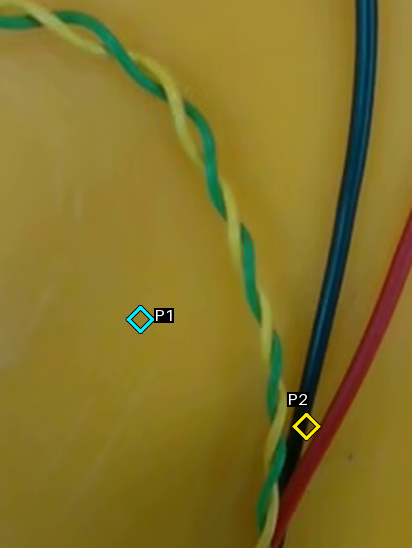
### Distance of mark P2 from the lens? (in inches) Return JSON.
{"result_in": 3.1}

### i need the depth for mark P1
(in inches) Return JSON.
{"result_in": 3.0}

